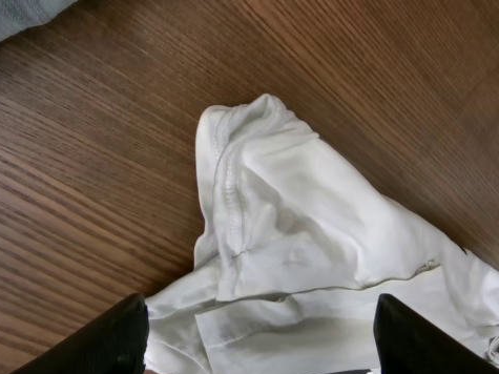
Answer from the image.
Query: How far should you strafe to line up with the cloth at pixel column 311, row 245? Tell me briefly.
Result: Estimate: 29 mm to the right.
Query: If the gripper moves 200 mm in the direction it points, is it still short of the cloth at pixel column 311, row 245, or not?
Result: No.
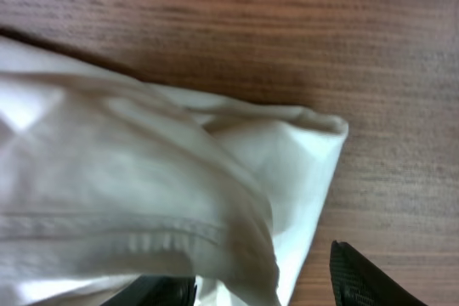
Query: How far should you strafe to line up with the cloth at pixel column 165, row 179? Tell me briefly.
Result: Estimate: 43 mm to the left.
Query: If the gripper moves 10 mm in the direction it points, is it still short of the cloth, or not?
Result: Yes.
